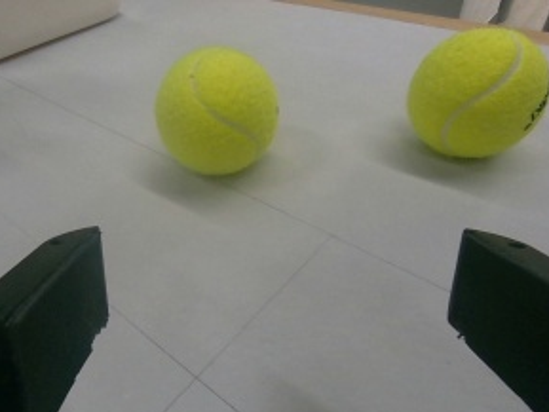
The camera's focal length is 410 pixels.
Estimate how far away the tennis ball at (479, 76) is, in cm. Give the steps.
Physical size ≈ 6.2 cm
Endpoints: (479, 29), (479, 156)
Size in pixels = 156 - 29 = 127 px
Distance from the camera = focal length × physical size / size in pixels = 410 × 6.2 / 127 = 20.0 cm
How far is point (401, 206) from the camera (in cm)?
21.0
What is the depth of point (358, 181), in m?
0.227
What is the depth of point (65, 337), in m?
0.075
